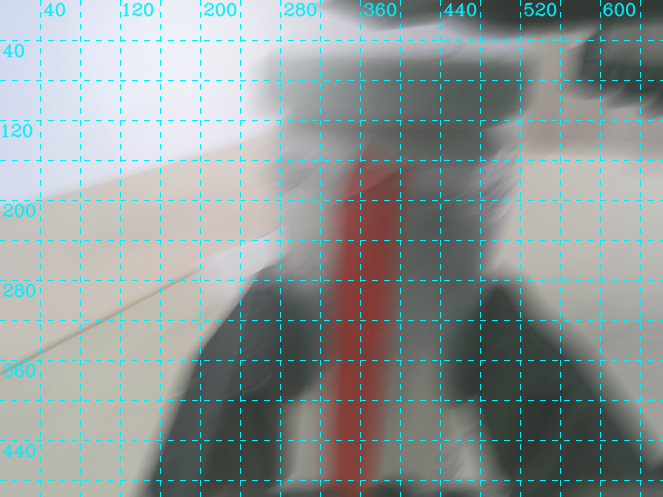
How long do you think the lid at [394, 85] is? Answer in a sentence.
The estimated length of the lid at [394, 85] is 4.4 centimetres.
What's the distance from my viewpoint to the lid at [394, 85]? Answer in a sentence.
The distance between the lens and the lid at [394, 85] is 5.8 centimetres.
